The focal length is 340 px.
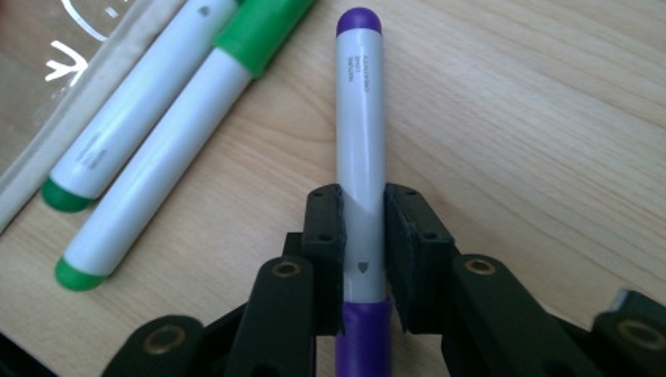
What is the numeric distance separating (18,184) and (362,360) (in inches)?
5.08

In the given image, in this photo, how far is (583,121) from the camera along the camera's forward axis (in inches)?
4.30

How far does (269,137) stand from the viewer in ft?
0.382

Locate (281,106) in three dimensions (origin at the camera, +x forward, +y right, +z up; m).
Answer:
(0.117, -0.017, 0.028)

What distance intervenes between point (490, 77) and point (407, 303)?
8.2cm

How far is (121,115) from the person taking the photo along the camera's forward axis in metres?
0.107

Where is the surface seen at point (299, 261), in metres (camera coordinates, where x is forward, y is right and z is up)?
(0.068, -0.007, -0.014)

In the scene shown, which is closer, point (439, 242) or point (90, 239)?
point (439, 242)

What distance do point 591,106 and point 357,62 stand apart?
80 millimetres

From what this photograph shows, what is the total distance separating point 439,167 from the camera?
4.38 inches

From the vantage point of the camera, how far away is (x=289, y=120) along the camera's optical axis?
117 mm

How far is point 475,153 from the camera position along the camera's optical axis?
0.364 ft

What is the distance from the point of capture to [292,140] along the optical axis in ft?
0.380

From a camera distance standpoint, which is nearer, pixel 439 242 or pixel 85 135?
pixel 439 242

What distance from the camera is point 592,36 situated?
111 millimetres

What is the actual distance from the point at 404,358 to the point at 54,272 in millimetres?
114

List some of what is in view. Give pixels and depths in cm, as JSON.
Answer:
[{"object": "purple marker", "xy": [360, 134], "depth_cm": 8.7}]

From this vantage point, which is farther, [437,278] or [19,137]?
[19,137]
